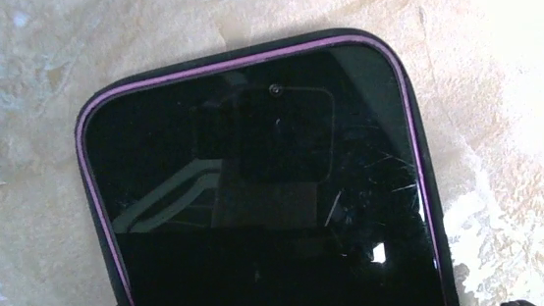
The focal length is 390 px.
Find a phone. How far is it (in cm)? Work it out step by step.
Location: (260, 186)
Edges: (114, 290), (441, 216)
Size in the image = √((441 - 114)² + (290 - 216)²) = 335 px
Real size ≈ 7.8 cm
Depth = focal length × real size / size in the image = 390 × 7.8 / 335 = 9.1 cm
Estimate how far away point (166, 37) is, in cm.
9.2
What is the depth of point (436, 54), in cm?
10.1
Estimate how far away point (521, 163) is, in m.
0.107
